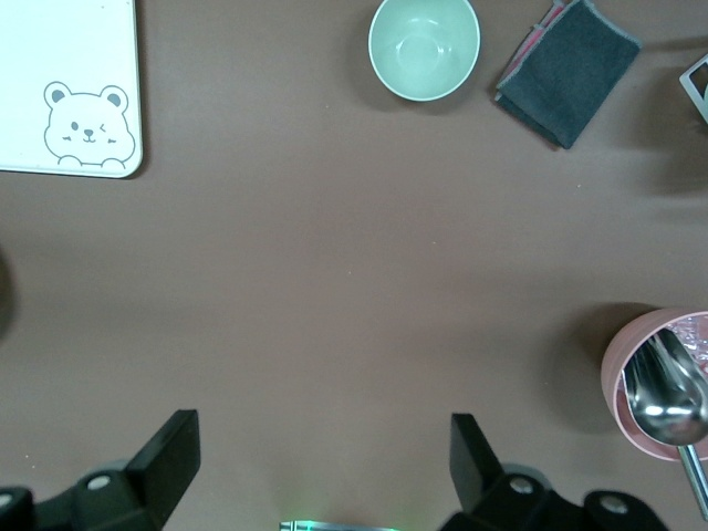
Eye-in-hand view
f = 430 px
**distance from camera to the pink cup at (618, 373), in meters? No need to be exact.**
~0.50 meters

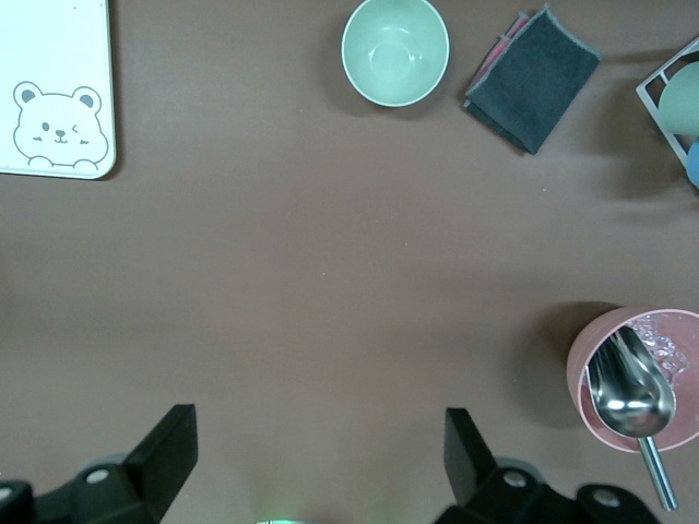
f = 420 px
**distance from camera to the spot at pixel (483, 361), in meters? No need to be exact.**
~0.61 meters

